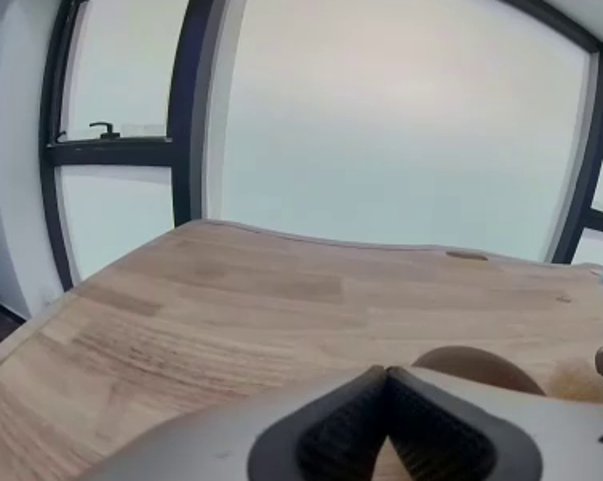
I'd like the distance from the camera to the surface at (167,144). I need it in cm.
79.3cm.

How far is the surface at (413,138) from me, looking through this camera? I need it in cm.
73.0cm.

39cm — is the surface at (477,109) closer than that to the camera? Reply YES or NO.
NO.

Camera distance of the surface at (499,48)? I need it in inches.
21.3in.

